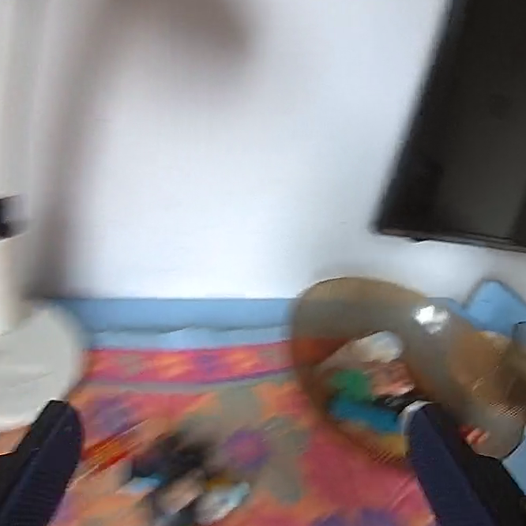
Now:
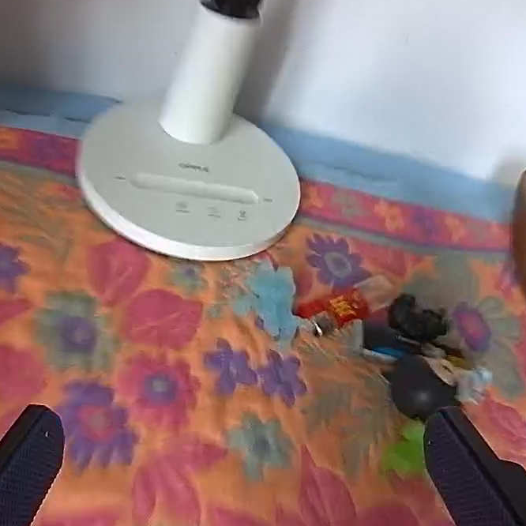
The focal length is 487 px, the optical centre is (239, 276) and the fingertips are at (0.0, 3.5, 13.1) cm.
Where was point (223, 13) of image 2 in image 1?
out of view
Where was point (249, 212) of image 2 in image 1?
[39, 385]
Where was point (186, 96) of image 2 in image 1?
out of view
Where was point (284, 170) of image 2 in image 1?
[63, 346]
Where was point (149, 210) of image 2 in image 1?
out of view
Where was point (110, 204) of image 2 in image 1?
out of view
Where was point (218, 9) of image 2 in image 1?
out of view
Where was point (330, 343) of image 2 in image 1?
[97, 482]
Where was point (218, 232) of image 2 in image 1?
[16, 403]
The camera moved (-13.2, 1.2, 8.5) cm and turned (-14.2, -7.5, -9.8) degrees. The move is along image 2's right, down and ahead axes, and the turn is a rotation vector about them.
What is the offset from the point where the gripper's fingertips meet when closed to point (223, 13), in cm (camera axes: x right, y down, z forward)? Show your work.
Same point in image 1: out of view, so can't triangulate
Depth by eye ≈ 27.0 cm
Right of the camera ≈ -1.0 cm
Down from the camera ≈ -16.3 cm
Offset = (right, down, depth) - fingertips = (-1.0, -16.3, 27.0) - (0.0, 3.5, 13.1) = (-1.0, -19.8, 13.9) cm
Between the fingers? no
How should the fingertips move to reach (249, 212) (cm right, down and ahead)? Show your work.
Same point in image 1: (39, 385)
Lens distortion: too large to triangulate
Depth by eye ≈ 31.3 cm
Right of the camera = (x - centre x) · depth / focal length = (249 - 239) · 31.3 / 487 = 0.6 cm
Down from the camera = (y - centre y) · depth / focal length = (212 - 276) · 31.3 / 487 = -4.1 cm
Offset = (right, down, depth) - fingertips = (0.6, -4.1, 31.3) - (0.0, 3.5, 13.1) = (0.6, -7.6, 18.2) cm
Between the fingers? no
